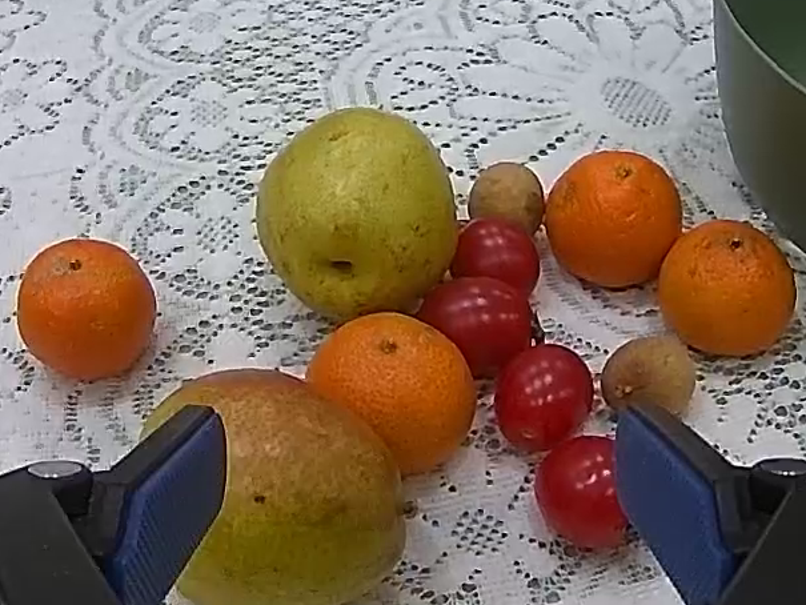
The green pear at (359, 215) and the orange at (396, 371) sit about 0.047 metres from each other.
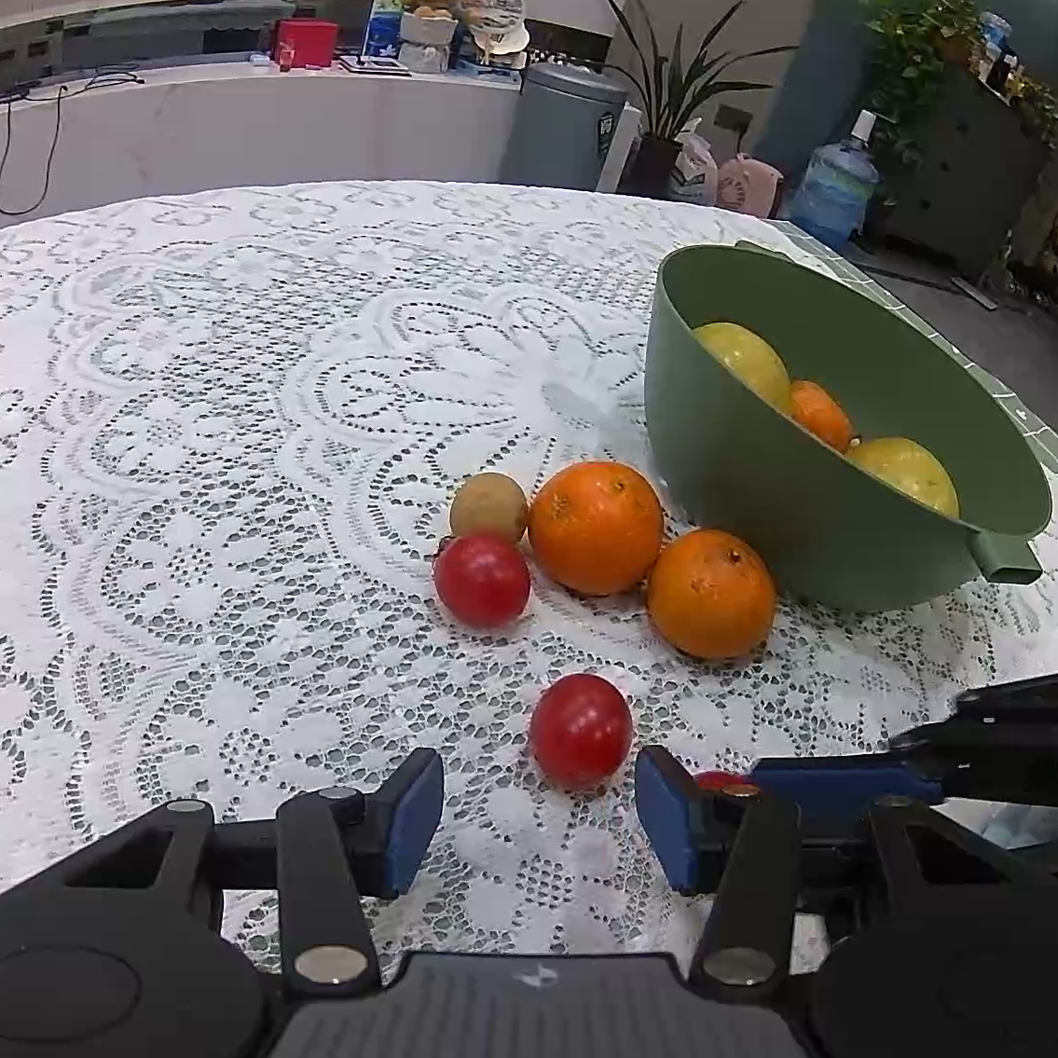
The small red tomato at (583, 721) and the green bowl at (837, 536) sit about 0.107 metres from each other.
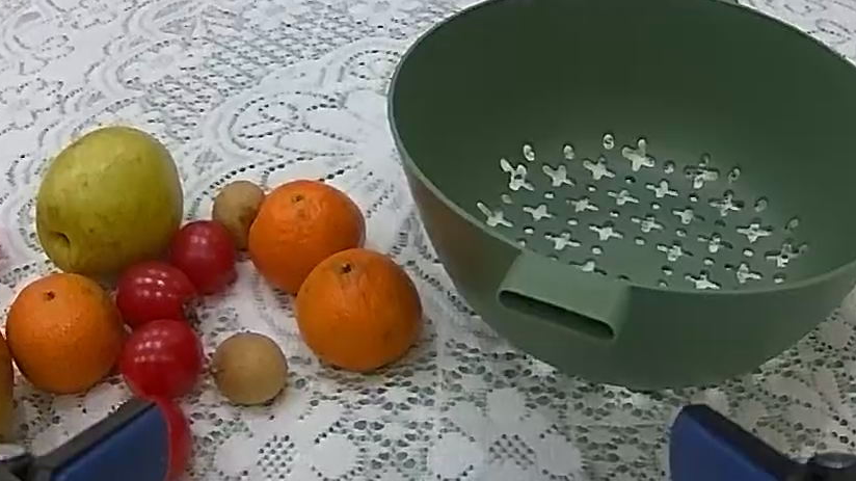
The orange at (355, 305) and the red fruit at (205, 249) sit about 0.080 metres from each other.
